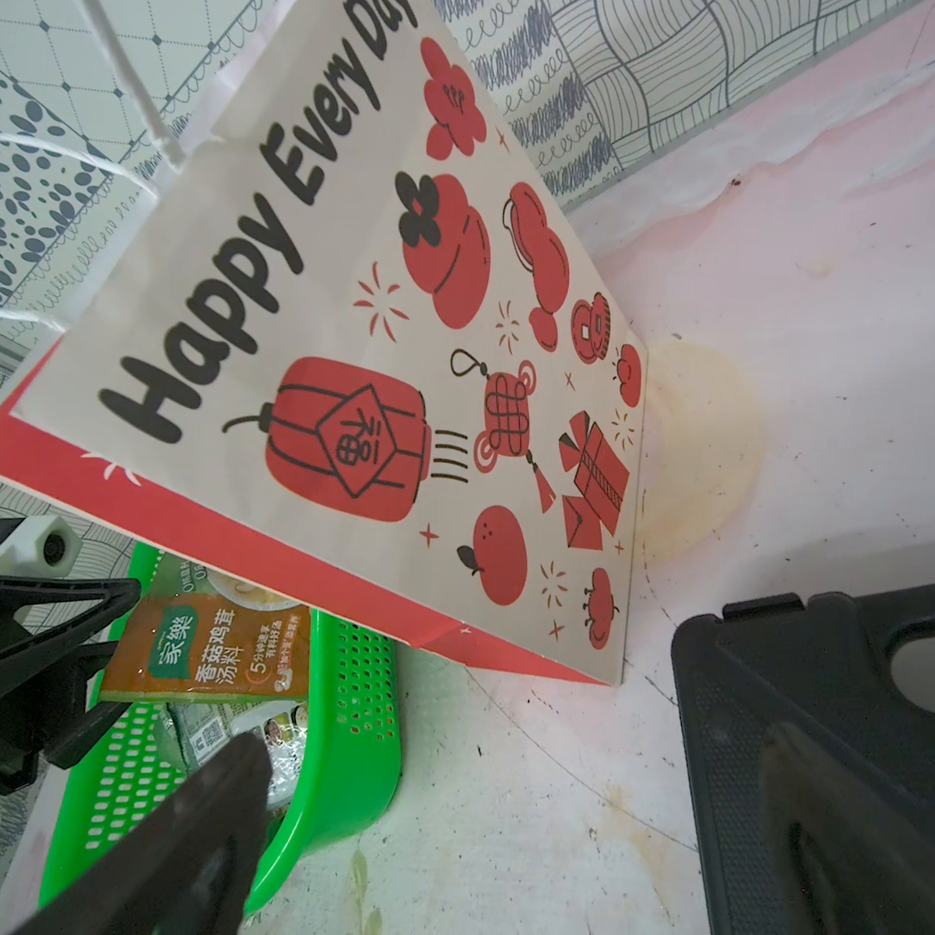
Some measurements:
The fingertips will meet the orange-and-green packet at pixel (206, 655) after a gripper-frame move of 18.3 cm left, 15.2 cm down and 16.8 cm forward.
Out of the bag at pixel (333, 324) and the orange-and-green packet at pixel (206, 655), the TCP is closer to the bag.
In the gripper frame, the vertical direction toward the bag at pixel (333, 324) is up.
